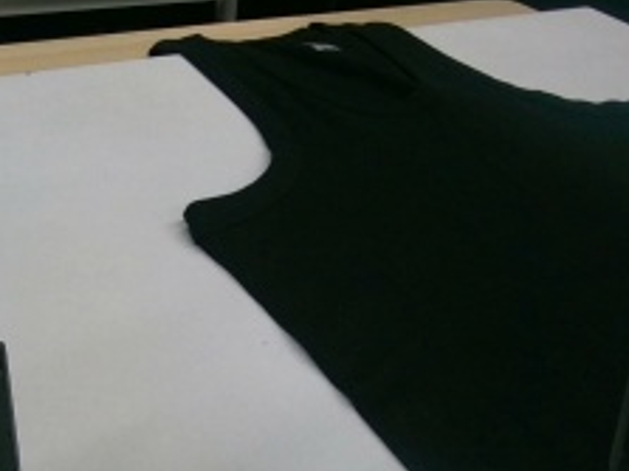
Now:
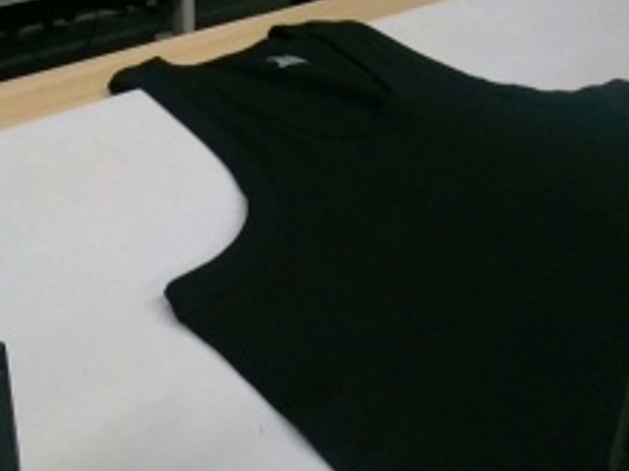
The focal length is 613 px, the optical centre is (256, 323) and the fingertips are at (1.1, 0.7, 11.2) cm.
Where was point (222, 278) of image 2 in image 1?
[241, 211]
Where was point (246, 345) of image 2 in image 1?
[259, 270]
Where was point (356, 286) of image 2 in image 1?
[370, 234]
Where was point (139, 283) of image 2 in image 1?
[161, 207]
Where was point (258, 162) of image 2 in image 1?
[285, 123]
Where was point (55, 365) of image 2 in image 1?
[71, 263]
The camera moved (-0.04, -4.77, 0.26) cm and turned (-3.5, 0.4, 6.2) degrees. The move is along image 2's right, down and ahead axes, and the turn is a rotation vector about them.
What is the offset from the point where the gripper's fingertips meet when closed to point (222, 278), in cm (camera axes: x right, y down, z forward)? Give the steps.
In image 1: (241, 211)
Lens distortion: small
With the camera's turn undone = (241, 211) rotated by (3.5, -0.4, -6.2) degrees = (222, 174)
Parallax in y = 174 − 278 = -104 px
Pixels from centre = 174 − 323 = -149 px
Depth = (focal length × move down − pixels from centre × move ahead) / parallax = (613 × (-4.77) − (-149) × 0.26) / (-104) = (-2924.01 − (-38.74)) / (-104) = -2885.27 / (-104) = 27.7 cm
Right of the camera = (x − centre x) × depth / focal length = (222 − 256) × 27.7 / 613 = -1.5 cm
Down from the camera = (y − centre y) × depth / focal length = (278 − 323) × 27.7 / 613 = -2.0 cm
From the fingertips = (right, down, depth) − fingertips = (-1.5, -2.0, 27.7) − (1.1, 0.7, 11.2) = (-2.6, -2.7, 16.5) cm
If I closed now, would that point be between the fingertips? no
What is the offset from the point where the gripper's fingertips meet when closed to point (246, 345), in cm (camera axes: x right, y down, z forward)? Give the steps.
In image 1: (259, 270)
Lens distortion: small
With the camera's turn undone = (259, 270) rotated by (3.5, -0.4, -6.2) degrees = (247, 232)
Parallax in y = 232 − 345 = -113 px
Pixels from centre = 232 − 323 = -91 px
Depth = (focal length × move down − pixels from centre × move ahead) / parallax = (613 × (-4.77) − (-91) × 0.26) / (-113) = (-2924.01 − (-23.66)) / (-113) = -2900.35 / (-113) = 25.7 cm
Right of the camera = (x − centre x) × depth / focal length = (246 − 256) × 25.7 / 613 = -0.4 cm
Down from the camera = (y − centre y) × depth / focal length = (345 − 323) × 25.7 / 613 = 0.9 cm
From the fingertips = (right, down, depth) − fingertips = (-0.4, 0.9, 25.7) − (1.1, 0.7, 11.2) = (-1.5, 0.2, 14.5) cm
If I closed now, would that point be between the fingertips? no
